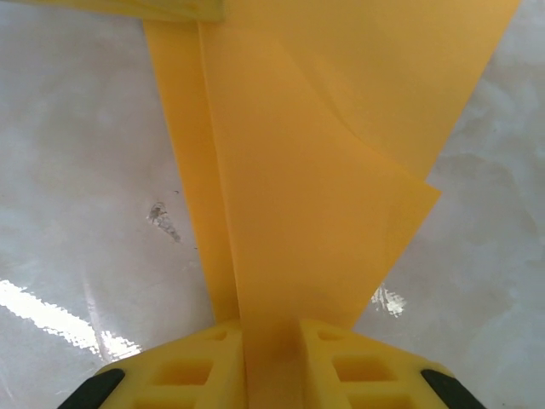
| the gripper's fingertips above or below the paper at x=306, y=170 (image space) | below |
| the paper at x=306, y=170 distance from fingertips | 4.7 centimeters |
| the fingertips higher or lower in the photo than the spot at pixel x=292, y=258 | lower |
